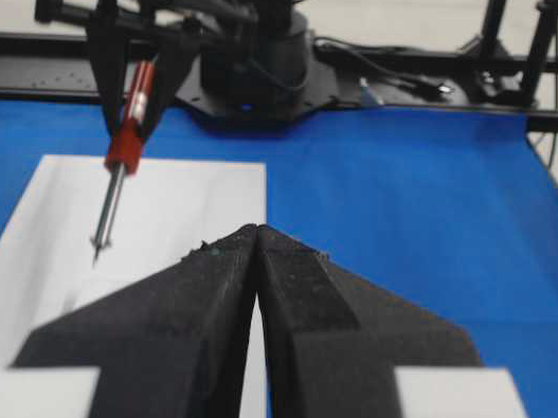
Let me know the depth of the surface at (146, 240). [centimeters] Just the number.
51.2
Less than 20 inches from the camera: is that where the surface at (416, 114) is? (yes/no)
No
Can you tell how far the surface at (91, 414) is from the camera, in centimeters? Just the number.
6.2
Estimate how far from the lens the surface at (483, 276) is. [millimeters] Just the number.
507
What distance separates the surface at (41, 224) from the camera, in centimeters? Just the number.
52.1
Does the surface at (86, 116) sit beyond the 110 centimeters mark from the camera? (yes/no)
No
